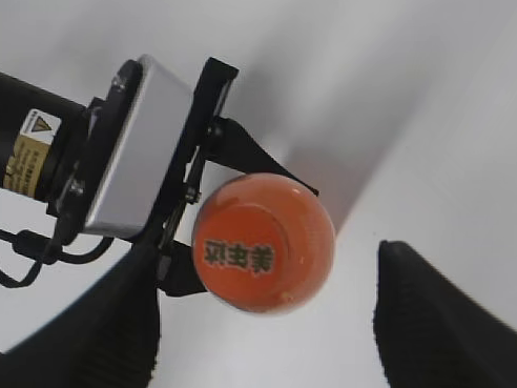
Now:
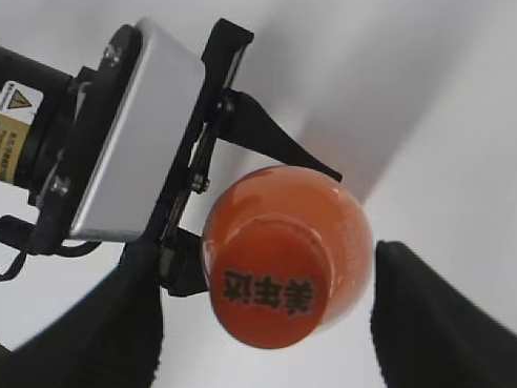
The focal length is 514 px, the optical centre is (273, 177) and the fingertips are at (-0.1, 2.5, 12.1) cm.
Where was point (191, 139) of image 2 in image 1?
[185, 158]
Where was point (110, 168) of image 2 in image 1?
[118, 171]
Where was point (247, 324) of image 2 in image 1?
[224, 278]
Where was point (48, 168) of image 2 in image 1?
[65, 179]
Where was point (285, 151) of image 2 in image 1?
[264, 167]
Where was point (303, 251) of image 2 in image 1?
[268, 227]
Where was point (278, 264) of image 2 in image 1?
[246, 233]
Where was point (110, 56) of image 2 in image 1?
[117, 84]
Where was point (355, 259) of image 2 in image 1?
[315, 244]
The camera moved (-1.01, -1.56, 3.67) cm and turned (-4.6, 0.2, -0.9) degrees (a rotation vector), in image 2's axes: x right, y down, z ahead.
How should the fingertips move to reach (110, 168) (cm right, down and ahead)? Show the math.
In image 1: (118, 171)
Lens distortion: small
Corrected for the turn = (118, 171) rotated by (4.6, -0.2, 0.9) degrees = (116, 127)
Shift in y = 127 - 168 = -41 px
Pixels from centre = 127 - 177 = -50 px
Depth = (focal length * move down - pixels from centre * move ahead) / shift = (514 * (-1.56) - (-50) * 3.67) / (-41) = (-801.84 - (-183.5)) / (-41) = -618.34 / (-41) = 15.1 cm
Right of the camera = (x - centre x) * depth / focal length = (110 - 273) * 15.1 / 514 = -4.8 cm
Down from the camera = (y - centre y) * depth / focal length = (168 - 177) * 15.1 / 514 = -0.3 cm
From the fingertips = (right, down, depth) - fingertips = (-4.8, -0.3, 15.1) - (-0.1, 2.5, 12.1) = (-4.7, -2.8, 3.0) cm
Between the fingers? no
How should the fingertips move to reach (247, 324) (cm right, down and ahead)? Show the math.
In image 1: (224, 278)
Lens distortion: small
Corrected for the turn = (224, 278) rotated by (4.6, -0.2, 0.9) degrees = (222, 235)
Shift in y = 235 - 324 = -89 px
Pixels from centre = 235 - 177 = 58 px
Depth = (focal length * move down - pixels from centre * move ahead) / shift = (514 * (-1.56) - 58 * 3.67) / (-89) = (-801.84 - 212.86) / (-89) = -1014.7 / (-89) = 11.4 cm
Right of the camera = (x - centre x) * depth / focal length = (247 - 273) * 11.4 / 514 = -0.6 cm
Down from the camera = (y - centre y) * depth / focal length = (324 - 177) * 11.4 / 514 = 3.3 cm
From the fingertips = (right, down, depth) - fingertips = (-0.6, 3.3, 11.4) - (-0.1, 2.5, 12.1) = (-0.5, 0.8, -0.7) cm
Between the fingers? yes
